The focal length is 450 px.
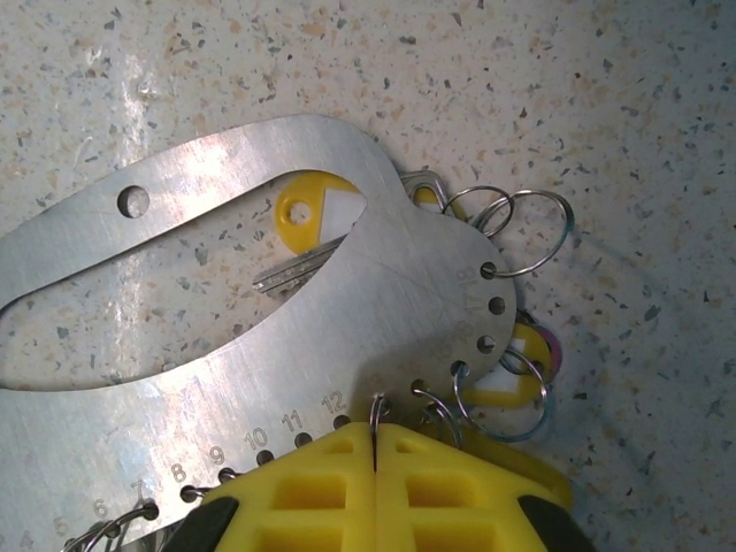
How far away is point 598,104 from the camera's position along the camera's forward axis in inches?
4.69

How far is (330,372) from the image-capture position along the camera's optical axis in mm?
109

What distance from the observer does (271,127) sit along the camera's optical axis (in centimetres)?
11.4

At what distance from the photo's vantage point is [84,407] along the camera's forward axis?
11.1 centimetres

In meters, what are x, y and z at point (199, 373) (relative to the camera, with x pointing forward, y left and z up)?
(0.111, 0.042, -0.023)

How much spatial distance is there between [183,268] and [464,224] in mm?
71

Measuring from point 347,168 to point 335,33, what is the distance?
0.04 metres

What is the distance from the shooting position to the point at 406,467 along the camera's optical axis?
0.07 metres

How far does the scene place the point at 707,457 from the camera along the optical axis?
12.1cm

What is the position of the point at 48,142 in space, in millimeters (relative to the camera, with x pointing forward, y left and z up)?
(111, 80, 35)

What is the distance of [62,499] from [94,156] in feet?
0.28

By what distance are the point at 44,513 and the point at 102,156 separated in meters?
0.09

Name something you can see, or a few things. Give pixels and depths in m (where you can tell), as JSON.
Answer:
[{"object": "yellow-headed key", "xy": [311, 213], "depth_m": 0.115}, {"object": "keyring", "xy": [265, 363]}]

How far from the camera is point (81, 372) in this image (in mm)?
113

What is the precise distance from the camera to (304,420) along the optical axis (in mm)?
109
